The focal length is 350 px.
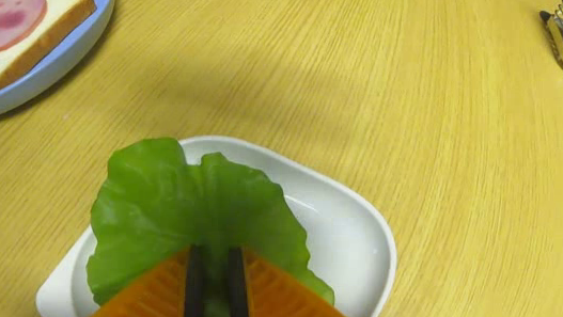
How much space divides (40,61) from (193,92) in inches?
4.48

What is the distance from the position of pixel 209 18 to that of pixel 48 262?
229 mm

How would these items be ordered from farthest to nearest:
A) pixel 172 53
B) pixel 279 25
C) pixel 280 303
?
pixel 279 25 > pixel 172 53 > pixel 280 303

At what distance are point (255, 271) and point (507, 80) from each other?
272mm

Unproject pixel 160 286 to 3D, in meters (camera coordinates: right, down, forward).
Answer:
(-0.040, 0.054, 0.112)

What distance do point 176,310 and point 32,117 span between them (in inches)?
7.32

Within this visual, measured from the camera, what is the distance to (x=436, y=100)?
0.760ft

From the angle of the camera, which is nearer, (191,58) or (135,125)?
(135,125)

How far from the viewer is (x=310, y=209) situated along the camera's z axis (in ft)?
0.596

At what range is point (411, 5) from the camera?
0.939ft

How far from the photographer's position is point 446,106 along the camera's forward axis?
0.757 ft

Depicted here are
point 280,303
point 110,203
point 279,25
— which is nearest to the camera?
point 280,303

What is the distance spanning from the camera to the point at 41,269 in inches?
5.93

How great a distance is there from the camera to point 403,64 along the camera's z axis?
0.246 metres

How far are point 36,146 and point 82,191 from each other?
0.172 feet

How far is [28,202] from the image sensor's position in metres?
0.167

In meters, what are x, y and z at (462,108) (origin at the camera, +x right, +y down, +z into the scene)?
(0.134, -0.037, 0.231)

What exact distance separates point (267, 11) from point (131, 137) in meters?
0.160

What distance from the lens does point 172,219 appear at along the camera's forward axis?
15.1cm

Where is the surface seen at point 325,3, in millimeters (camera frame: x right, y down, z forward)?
(42, -150, 273)

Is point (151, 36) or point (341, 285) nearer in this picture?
point (341, 285)

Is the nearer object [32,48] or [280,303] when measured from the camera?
[280,303]

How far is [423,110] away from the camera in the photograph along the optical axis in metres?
0.227
